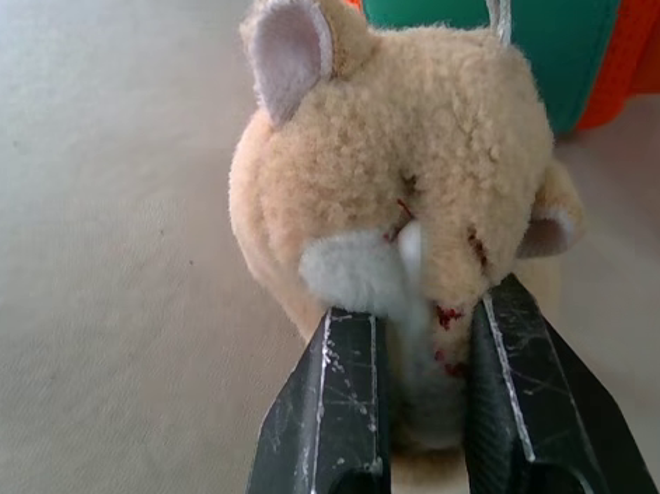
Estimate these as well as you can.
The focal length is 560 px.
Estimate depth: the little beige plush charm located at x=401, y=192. 7.4 centimeters
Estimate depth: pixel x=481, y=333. 6.9 centimeters
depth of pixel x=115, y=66 15.7 centimeters
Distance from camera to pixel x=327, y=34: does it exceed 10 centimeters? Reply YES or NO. NO
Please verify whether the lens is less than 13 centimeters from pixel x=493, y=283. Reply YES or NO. YES
